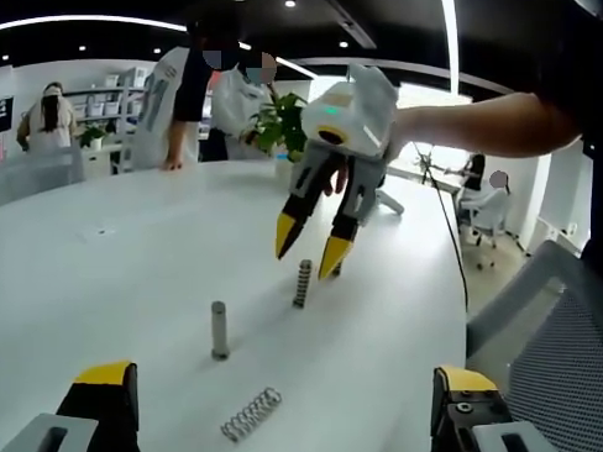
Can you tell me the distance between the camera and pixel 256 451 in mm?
124

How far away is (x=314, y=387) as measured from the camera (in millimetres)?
186

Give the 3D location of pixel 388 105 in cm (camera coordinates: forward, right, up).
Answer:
(18.8, 7.1, 9.9)

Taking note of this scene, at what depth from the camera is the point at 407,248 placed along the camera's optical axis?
19.97 inches

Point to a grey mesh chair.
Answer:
(569, 348)

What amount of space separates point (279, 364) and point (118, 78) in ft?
17.423

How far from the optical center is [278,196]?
2.483ft

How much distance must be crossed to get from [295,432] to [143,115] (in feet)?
4.046

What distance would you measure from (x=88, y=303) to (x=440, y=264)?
57.4 cm

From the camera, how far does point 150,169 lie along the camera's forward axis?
0.997m

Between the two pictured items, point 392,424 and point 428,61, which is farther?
point 428,61

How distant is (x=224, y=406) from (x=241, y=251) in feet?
0.876

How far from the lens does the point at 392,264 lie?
0.428m

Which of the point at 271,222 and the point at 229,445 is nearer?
the point at 229,445

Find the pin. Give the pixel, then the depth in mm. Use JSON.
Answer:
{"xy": [221, 329], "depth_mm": 188}

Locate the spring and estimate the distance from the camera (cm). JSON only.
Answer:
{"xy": [251, 414], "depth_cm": 15.1}

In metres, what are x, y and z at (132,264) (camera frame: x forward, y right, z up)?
(0.313, -0.240, -0.051)

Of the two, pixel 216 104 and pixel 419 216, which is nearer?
pixel 419 216

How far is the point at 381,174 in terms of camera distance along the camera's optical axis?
0.241m

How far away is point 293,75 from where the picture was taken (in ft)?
16.395
